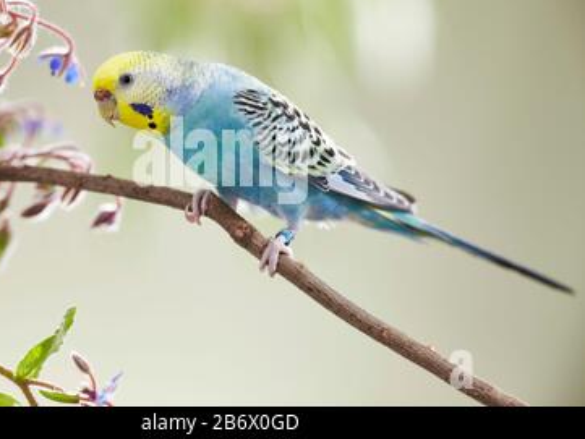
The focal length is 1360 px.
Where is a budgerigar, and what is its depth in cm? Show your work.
Position in the image: (261, 149)
Endpoints: (99, 68), (569, 289)
Apparent size = sqrt((569 - 99)^2 + (289 - 68)^2) = 519 px
Physical size: about 18.0 cm
Distance from the camera = focal length * physical size / apparent size = 1360 * 18.0 / 519 = 47.2 cm
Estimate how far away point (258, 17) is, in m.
0.591
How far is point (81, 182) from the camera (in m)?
0.425
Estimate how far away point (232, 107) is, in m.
0.474
